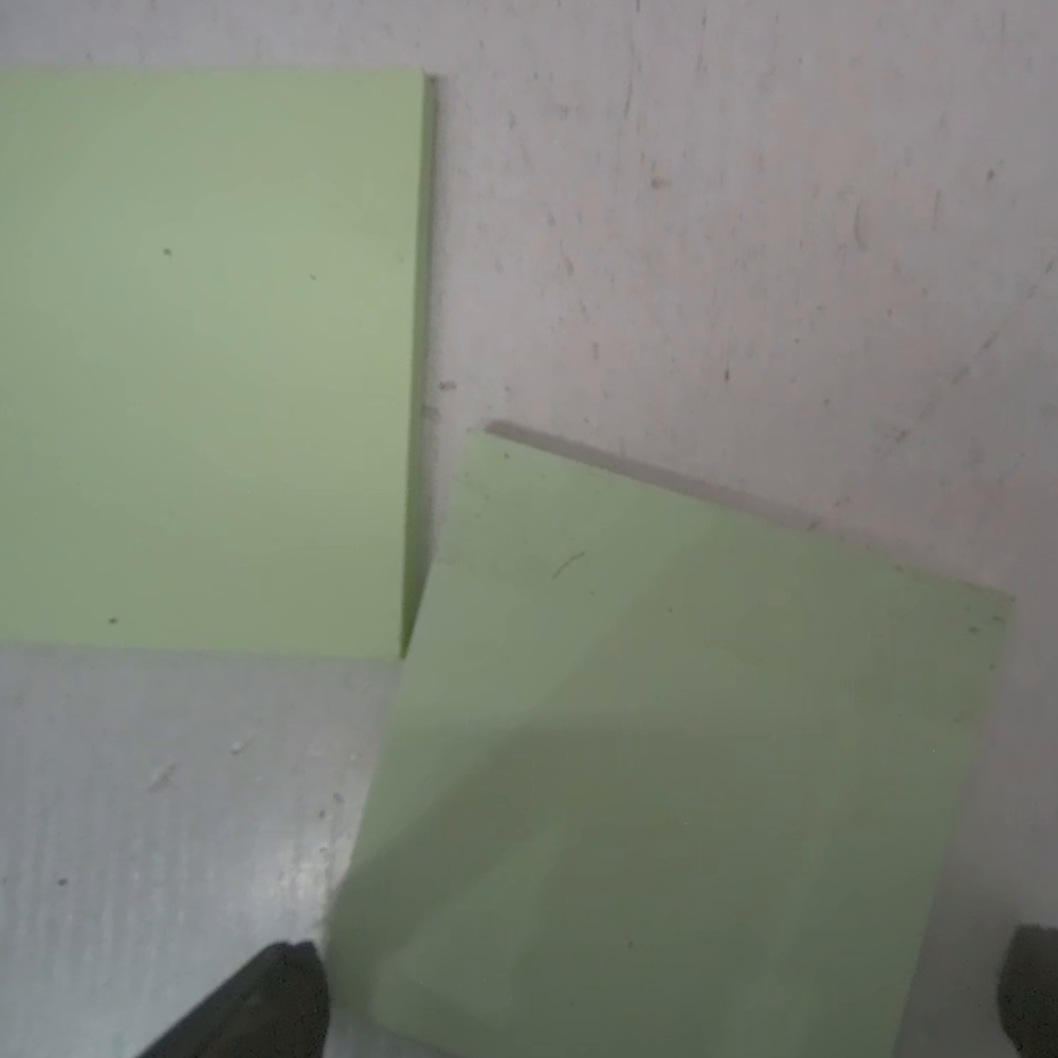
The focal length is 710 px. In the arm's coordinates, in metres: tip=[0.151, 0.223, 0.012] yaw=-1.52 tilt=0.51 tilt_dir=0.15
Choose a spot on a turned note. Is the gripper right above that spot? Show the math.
Turned note: at (661, 805)
Spot straight below the gripper: (634, 951)
Gap right in the picture ≈ 0.004 m
Gap up in the picture ≈ 0.019 m
Picture right, in the arm's axes = (cos(yaw), sin(yaw)) = (cos(-1.52), sin(-1.52)) = (0.051, -0.999)
Picture up, in the arm's axes = (-sin(yaw), cos(yaw)) = (0.999, 0.051)
Move = gap right * picture right + gap up * picture up = 0.004 * (0.051, -0.999) + 0.019 * (0.999, 0.051) = (0.019, -0.003) m
Goal = tip + move = (0.151, 0.223) + (0.019, -0.003) = (0.170, 0.220) m
Distance to move = sqrt(0.019^2 + (-0.003)^2) = 0.019 m
Lined up (within 0.02 m)? 0.019 < 0.02, so yes
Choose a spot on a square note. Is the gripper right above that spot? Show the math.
Square note: at (150, 363)
Spot straight below the gripper: (634, 951)
Gap right in the picture ≈ -0.069 m
Gap up in the picture ≈ 0.076 m
Picture right, in the arm's axes = (cos(yaw), sin(yaw)) = (cos(-1.52), sin(-1.52)) = (0.051, -0.999)
Picture up, in the arm's axes = (-sin(yaw), cos(yaw)) = (0.999, 0.051)
Move = gap right * picture right + gap up * picture up = -0.069 * (0.051, -0.999) + 0.076 * (0.999, 0.051) = (0.072, 0.073) m
Goal = tip + move = (0.151, 0.223) + (0.072, 0.073) = (0.223, 0.296) m
Distance to move = sqrt(0.072^2 + 0.073^2) = 0.103 m
Lined up (within 0.02 m)? 0.103 >= 0.02, so no
